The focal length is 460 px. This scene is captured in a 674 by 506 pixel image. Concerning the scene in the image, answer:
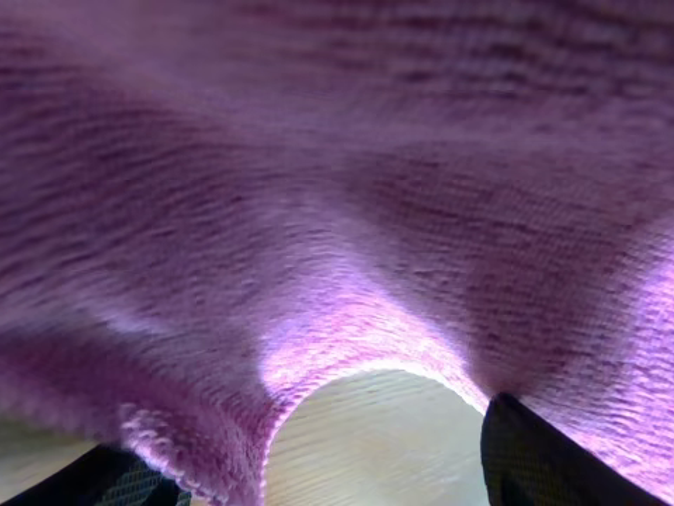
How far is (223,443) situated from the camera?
8.3 cm

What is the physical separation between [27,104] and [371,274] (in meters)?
0.051

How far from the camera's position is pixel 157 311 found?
0.065 meters

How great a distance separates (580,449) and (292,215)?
56 mm

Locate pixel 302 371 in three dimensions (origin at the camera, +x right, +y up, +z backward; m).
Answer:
(-0.006, -0.022, -0.086)

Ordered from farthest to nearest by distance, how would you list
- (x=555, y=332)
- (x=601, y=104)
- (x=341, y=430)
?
(x=341, y=430), (x=555, y=332), (x=601, y=104)

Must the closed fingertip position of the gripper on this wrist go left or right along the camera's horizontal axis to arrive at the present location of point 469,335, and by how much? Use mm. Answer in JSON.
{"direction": "right", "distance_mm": 26}

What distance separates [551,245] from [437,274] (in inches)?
0.75

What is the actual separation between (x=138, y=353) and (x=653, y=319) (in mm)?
88

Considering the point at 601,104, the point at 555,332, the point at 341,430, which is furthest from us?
the point at 341,430

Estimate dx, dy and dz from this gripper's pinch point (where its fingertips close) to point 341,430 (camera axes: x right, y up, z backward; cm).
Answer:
(0.3, -1.4, -2.8)

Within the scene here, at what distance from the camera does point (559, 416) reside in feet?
0.303

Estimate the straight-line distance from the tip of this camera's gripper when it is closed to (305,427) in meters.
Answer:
0.020

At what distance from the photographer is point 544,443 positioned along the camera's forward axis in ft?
0.230

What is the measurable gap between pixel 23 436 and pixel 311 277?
0.167ft

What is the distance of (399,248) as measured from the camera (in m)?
0.073

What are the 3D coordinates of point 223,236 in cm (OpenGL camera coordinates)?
(-1.6, 0.2, -6.3)

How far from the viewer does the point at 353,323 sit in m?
0.082

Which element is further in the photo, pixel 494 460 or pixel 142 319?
pixel 494 460

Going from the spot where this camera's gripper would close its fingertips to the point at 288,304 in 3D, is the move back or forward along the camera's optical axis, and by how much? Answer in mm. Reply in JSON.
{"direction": "back", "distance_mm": 20}

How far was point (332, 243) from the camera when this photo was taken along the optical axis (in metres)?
0.071

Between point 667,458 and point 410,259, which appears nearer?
point 410,259

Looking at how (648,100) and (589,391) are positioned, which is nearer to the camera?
(648,100)

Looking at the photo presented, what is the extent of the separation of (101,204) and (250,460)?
0.060 m

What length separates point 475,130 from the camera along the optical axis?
2.42 inches

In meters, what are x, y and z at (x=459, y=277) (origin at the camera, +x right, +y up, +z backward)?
(0.021, -0.004, -0.077)

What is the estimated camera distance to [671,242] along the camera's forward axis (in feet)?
0.246
